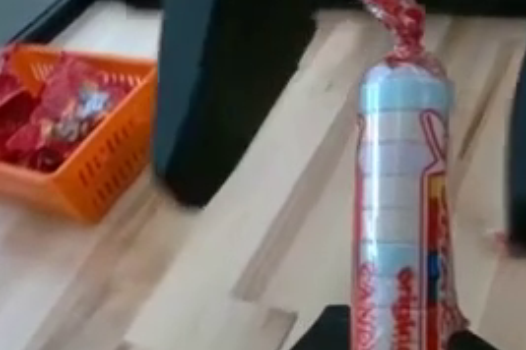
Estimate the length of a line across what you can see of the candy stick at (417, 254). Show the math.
Real size ~ 1.3 cm
Edge pixels: (354, 255), (452, 254)
Size in the image = sqrt((452 - 354)**2 + (255 - 254)**2) = 98 px
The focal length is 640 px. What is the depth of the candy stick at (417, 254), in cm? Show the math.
Distance from the camera = focal length * real size / size in the image = 640 * 1.3 / 98 = 8.5 cm
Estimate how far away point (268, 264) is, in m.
0.36
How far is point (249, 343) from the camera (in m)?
0.32
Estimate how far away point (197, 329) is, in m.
0.34
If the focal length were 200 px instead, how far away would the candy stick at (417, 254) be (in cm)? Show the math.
Distance from the camera = focal length * real size / size in the image = 200 * 1.3 / 98 = 2.7 cm
